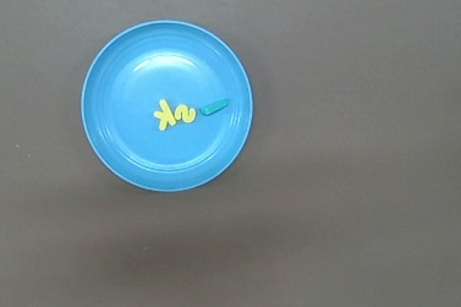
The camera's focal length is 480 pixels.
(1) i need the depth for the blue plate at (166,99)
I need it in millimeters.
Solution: Around 563mm.
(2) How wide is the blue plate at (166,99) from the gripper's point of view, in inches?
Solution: Around 7.7in.
